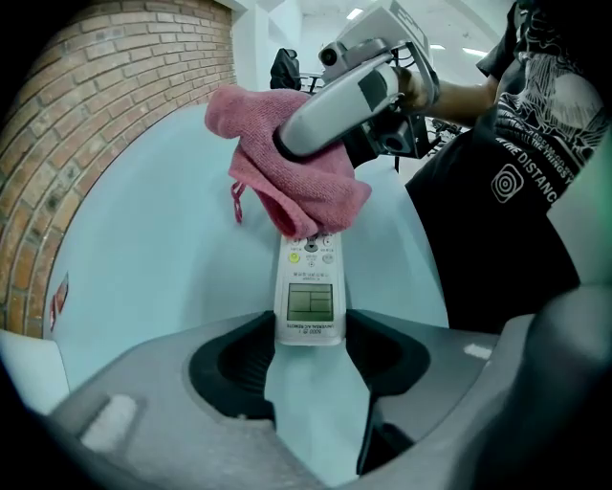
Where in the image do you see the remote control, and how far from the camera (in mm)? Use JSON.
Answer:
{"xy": [309, 287], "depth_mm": 94}

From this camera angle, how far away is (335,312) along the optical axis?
87 mm

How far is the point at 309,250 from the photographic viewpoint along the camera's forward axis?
0.10 metres

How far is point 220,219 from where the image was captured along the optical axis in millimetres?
134

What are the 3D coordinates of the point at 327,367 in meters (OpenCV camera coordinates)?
(0.015, 0.095, 0.088)

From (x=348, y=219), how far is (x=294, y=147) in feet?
0.18

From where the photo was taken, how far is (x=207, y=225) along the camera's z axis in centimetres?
13.0

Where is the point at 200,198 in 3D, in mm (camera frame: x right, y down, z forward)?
(-128, -52, 144)

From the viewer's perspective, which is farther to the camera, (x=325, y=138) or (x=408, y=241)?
(x=408, y=241)

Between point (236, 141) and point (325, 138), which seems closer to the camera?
point (325, 138)

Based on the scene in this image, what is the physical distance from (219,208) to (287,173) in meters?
0.11

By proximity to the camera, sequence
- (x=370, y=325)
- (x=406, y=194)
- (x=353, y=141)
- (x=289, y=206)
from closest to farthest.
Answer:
(x=370, y=325)
(x=289, y=206)
(x=353, y=141)
(x=406, y=194)

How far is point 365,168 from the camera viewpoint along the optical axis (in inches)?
7.80

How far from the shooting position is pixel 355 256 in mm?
132

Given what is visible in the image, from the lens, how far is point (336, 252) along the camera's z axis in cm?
10.3

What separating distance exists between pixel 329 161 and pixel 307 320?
0.334ft

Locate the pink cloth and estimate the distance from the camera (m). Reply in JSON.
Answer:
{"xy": [287, 182], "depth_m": 0.078}

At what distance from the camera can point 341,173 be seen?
88 mm

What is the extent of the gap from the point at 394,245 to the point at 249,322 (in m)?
0.15
